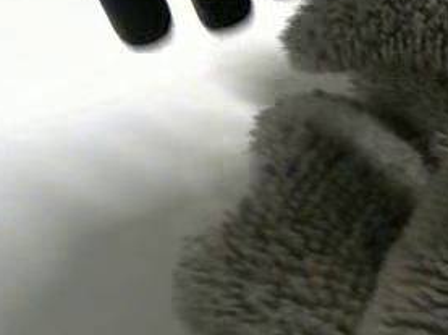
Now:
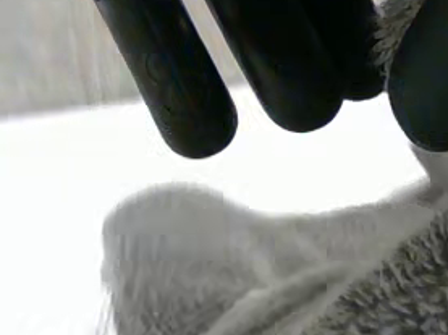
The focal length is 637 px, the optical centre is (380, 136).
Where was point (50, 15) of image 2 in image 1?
out of view
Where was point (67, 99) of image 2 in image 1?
out of view
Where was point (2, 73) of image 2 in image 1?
out of view
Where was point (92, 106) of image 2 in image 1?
out of view
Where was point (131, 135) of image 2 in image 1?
out of view
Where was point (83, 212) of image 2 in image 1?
out of view
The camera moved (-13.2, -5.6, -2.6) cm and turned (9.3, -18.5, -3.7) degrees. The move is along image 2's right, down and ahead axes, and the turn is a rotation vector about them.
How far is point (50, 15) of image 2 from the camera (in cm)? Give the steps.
Match in image 1: out of view, so can't triangulate
Depth by eye ~ 62.5 cm
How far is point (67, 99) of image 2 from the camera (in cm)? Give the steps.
Match in image 1: out of view, so can't triangulate
Depth by eye ~ 65.2 cm
